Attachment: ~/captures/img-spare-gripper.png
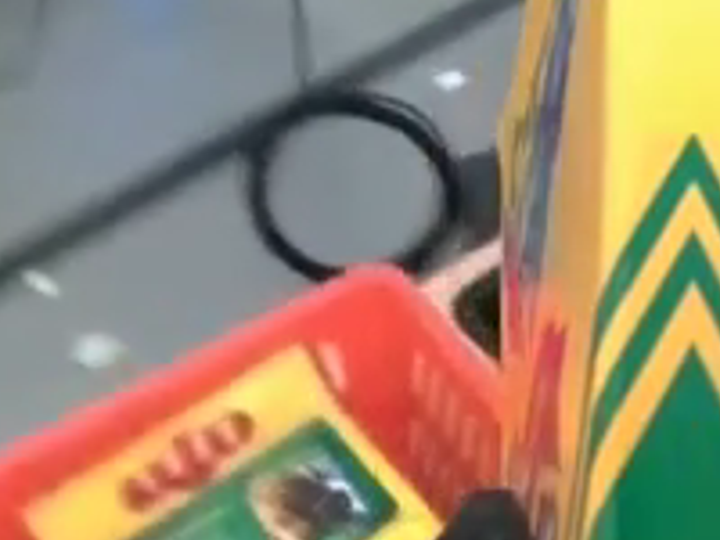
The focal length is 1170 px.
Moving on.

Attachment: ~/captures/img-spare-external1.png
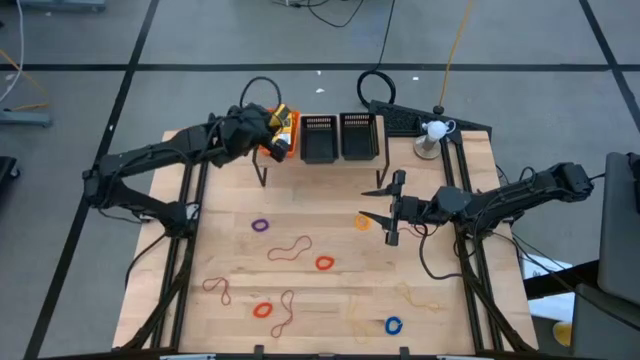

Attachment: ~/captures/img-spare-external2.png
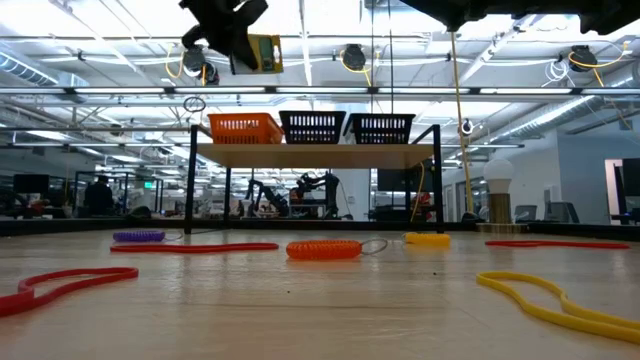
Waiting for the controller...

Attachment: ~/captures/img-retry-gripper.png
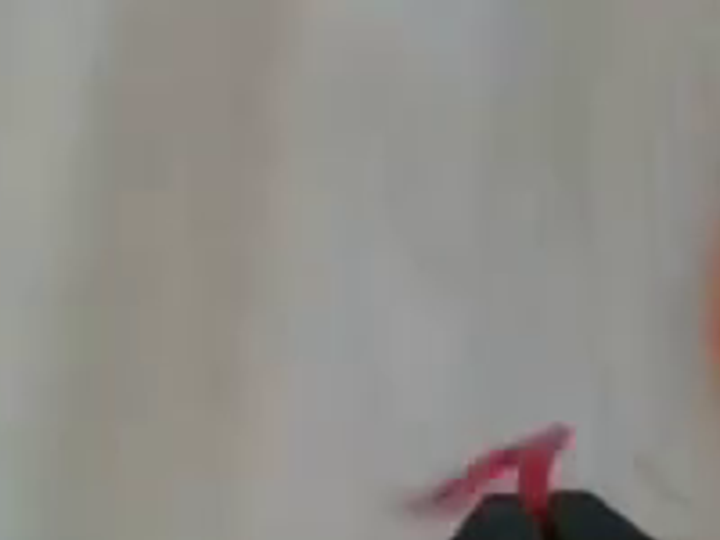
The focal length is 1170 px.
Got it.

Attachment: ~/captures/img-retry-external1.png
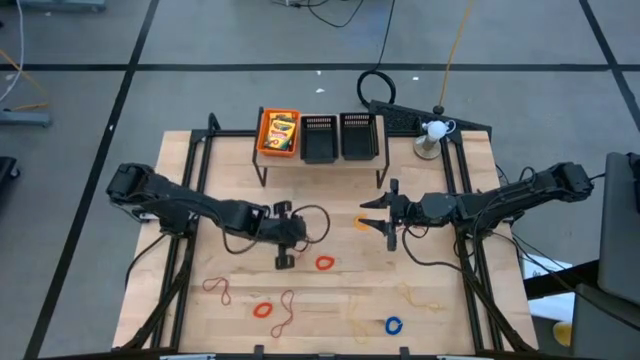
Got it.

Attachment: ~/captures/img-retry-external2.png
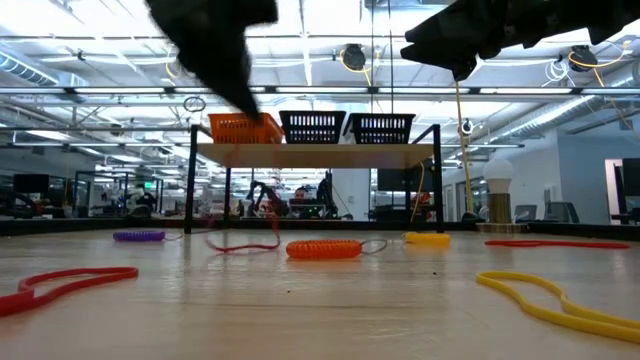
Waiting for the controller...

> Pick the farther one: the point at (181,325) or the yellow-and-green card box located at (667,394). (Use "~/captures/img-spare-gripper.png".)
point at (181,325)
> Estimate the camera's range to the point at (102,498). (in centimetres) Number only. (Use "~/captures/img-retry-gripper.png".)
23.9
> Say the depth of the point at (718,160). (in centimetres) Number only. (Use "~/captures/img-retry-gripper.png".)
24.1
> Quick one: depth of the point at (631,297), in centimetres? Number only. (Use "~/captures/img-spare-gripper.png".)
6.3
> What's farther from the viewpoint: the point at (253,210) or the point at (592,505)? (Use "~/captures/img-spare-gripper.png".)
point at (253,210)
